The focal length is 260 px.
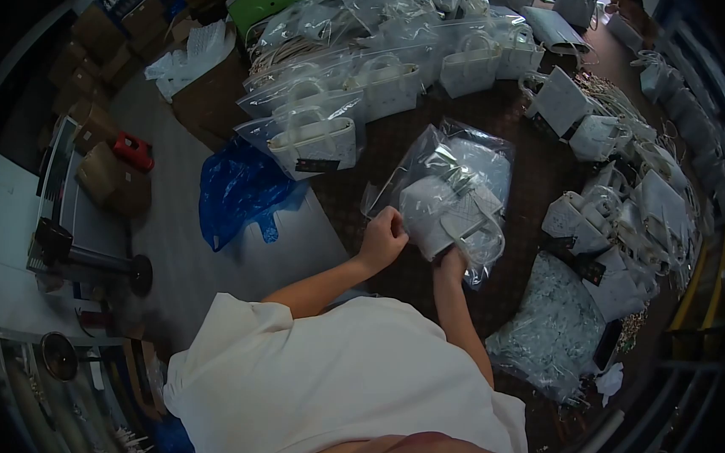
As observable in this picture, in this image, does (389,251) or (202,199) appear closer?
(389,251)

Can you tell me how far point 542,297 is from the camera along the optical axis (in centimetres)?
50.5

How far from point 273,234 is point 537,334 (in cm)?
138.1

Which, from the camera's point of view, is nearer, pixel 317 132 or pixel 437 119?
pixel 317 132

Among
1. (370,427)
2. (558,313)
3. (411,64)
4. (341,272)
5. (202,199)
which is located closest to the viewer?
(370,427)

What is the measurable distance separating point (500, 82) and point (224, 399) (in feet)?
3.394

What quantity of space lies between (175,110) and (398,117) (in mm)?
1202

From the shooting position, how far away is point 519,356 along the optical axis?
0.478 meters

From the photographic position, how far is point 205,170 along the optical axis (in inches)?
54.27

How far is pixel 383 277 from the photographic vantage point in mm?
647

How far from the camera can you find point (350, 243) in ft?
2.204

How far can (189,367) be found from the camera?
150 millimetres

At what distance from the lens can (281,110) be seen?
0.592 meters

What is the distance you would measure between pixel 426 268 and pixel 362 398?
0.460 metres

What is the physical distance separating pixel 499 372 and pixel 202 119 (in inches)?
65.40

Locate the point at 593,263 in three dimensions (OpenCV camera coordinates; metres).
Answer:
(0.590, 0.097, 0.464)

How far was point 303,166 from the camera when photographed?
63.6 cm

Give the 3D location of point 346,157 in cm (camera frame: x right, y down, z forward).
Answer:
(-4.0, -17.4, 64.5)

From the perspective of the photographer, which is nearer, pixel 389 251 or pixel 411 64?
pixel 389 251

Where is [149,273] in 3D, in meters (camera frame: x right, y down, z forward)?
(-1.574, 0.351, 1.417)

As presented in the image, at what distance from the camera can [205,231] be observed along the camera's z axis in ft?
4.360

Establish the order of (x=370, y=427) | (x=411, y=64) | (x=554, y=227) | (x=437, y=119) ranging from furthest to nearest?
(x=437, y=119)
(x=411, y=64)
(x=554, y=227)
(x=370, y=427)

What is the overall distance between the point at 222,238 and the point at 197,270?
11.49 inches
